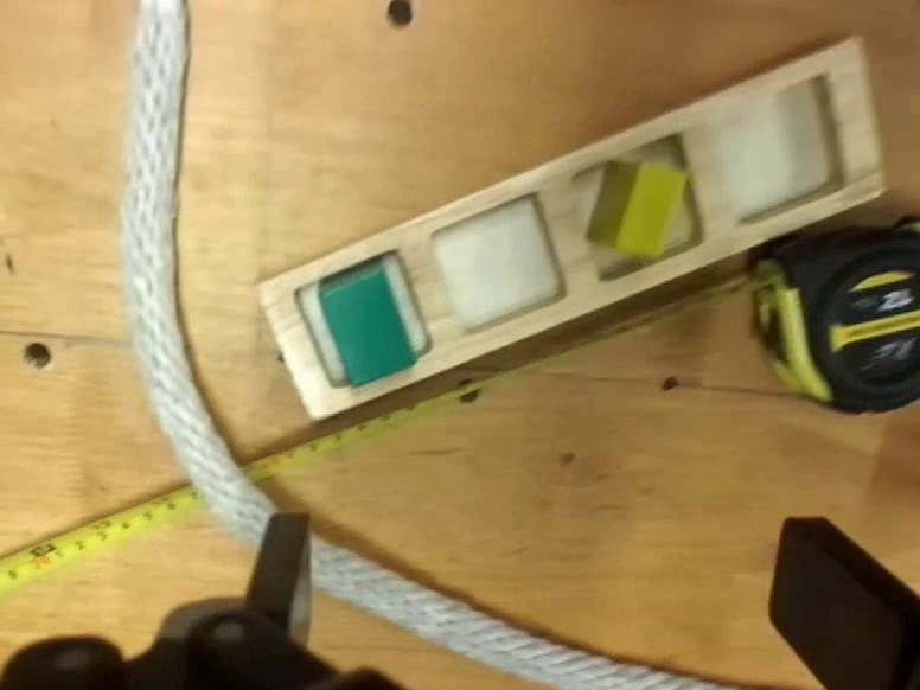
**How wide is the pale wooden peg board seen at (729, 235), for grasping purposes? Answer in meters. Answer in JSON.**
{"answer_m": 0.052}

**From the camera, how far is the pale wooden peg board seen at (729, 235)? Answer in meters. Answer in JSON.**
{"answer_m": 0.300}

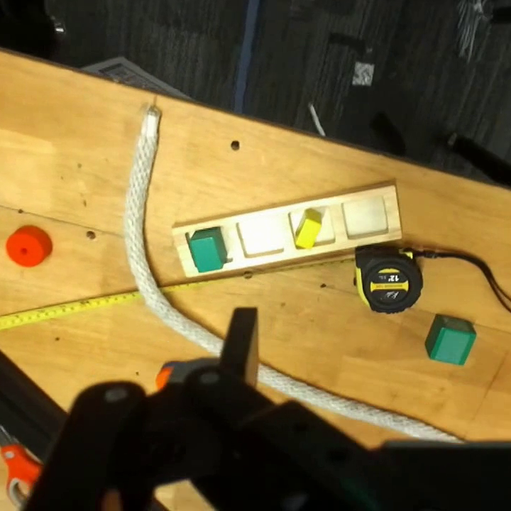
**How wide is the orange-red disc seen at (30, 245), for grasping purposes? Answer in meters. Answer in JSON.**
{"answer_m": 0.041}

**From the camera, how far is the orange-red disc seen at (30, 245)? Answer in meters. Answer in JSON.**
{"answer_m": 0.502}

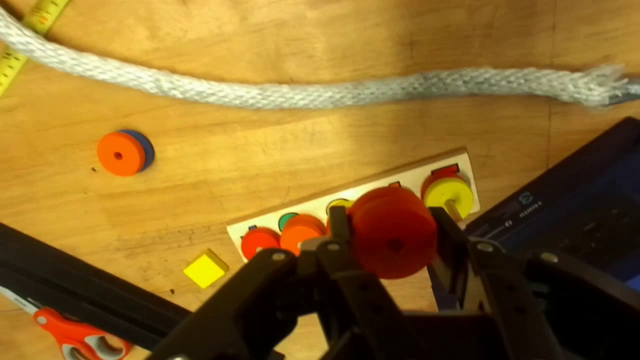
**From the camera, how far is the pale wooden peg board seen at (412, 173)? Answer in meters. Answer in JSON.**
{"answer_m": 0.306}

